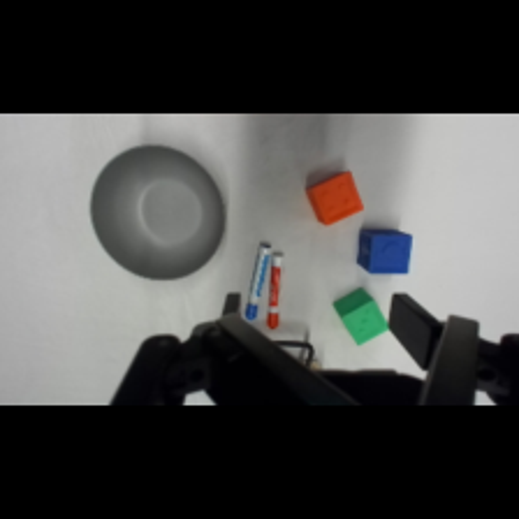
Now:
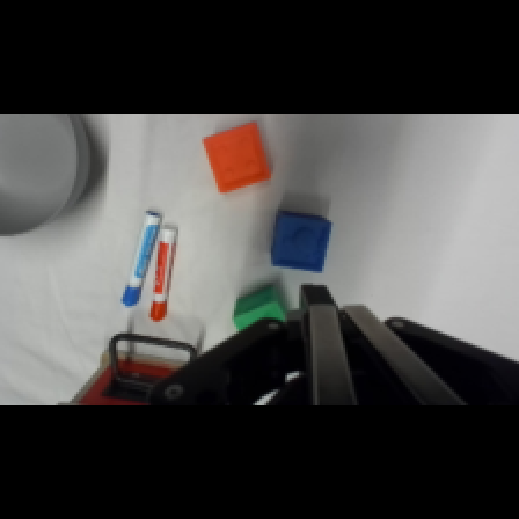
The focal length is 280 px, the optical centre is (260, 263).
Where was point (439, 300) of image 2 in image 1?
[495, 281]
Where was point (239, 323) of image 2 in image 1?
[347, 323]
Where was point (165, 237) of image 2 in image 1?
[278, 263]
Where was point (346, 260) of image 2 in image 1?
[417, 260]
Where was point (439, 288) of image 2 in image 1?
[494, 272]
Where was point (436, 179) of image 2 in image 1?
[482, 188]
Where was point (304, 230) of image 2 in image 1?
[392, 244]
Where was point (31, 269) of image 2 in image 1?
[171, 301]
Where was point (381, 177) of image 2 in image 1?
[438, 193]
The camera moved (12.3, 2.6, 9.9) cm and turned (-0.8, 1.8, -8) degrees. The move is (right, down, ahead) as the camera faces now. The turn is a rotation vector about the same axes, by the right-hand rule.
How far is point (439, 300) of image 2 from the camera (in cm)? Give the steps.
In image 1: (495, 281)
Lens distortion: small
Corrected for the turn = (495, 281) rotated by (0.8, -1.8, 8) degrees = (476, 308)
Parallax in x = 476 - 439 = 37 px
Pixels from centre = 476 - 260 = 216 px
Depth = (focal length * move right - pixels from centre * move ahead) / parallax = (280 * 12.3 - 216 * 9.9) / 37 = (3444 - 2138.4) / 37 = 1305.6 / 37 = 35.3 cm
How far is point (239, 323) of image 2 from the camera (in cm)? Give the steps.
In image 1: (347, 323)
Lens distortion: small
Corrected for the turn = (347, 323) rotated by (0.8, -1.8, 8) degrees = (328, 329)
Parallax in x = 328 - 239 = 89 px
Pixels from centre = 328 - 260 = 68 px
Depth = (focal length * move right - pixels from centre * move ahead) / parallax = (280 * 12.3 - 68 * 9.9) / 89 = (3444 - 673.2) / 89 = 2770.8 / 89 = 31.1 cm
